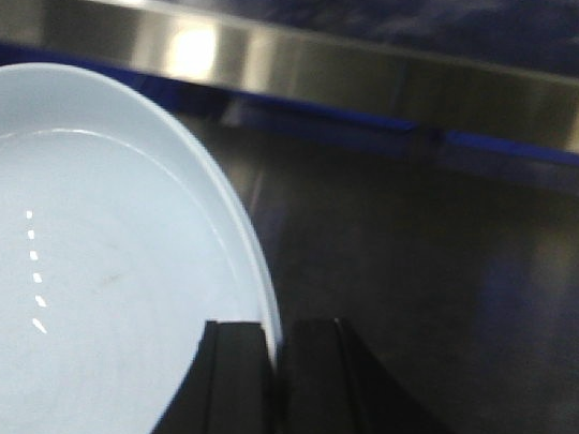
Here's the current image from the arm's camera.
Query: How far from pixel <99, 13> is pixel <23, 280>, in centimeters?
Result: I'd say 30.5 centimeters.
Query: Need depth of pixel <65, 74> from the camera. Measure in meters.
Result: The depth is 0.142 meters.
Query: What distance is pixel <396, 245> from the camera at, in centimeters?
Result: Looks like 40.3 centimeters.
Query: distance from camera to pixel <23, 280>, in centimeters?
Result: Roughly 16.1 centimeters from the viewpoint.
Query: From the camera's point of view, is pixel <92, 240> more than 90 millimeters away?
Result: yep
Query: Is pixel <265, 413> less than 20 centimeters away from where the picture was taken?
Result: yep
